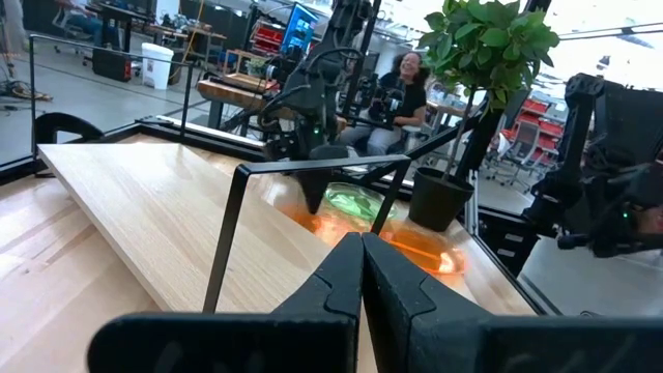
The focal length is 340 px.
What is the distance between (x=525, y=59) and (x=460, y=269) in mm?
338

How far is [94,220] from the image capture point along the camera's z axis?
1.117 ft

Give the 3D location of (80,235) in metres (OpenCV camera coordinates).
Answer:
(-0.284, 0.053, 0.371)

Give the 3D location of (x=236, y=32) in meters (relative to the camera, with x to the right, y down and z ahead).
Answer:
(-1.182, -1.900, 4.059)

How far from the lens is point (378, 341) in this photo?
8.0 cm

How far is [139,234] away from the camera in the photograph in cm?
33.3

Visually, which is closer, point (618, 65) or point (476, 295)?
point (476, 295)

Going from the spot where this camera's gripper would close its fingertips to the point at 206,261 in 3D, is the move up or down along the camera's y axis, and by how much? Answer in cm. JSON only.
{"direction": "down", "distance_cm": 5.2}

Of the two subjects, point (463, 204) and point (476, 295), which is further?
point (463, 204)

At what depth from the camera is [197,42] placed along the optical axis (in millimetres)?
4202

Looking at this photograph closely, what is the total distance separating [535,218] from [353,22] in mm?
601

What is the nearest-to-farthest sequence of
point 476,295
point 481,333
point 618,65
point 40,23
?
point 481,333
point 476,295
point 618,65
point 40,23

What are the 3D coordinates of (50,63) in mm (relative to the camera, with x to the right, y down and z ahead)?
(-3555, -1567, 4157)

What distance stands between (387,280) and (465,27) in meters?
0.56

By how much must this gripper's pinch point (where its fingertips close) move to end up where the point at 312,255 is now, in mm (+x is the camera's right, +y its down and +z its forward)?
(-36, 60, 287)

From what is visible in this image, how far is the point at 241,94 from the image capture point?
1698 mm

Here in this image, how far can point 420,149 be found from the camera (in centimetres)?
73.4

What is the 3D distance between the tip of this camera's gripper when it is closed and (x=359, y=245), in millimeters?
17

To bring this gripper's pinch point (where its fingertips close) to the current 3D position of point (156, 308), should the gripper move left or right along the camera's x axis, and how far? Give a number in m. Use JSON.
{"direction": "left", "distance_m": 0.173}

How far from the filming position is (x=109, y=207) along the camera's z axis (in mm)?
360

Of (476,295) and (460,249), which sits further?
(460,249)

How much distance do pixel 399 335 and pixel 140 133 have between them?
0.79m

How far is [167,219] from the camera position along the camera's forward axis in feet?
1.22

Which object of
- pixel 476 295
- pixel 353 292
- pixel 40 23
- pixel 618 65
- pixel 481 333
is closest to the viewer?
pixel 481 333

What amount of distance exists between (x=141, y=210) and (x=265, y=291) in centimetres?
17.8

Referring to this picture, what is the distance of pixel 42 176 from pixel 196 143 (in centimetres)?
30.6

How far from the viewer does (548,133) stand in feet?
12.76
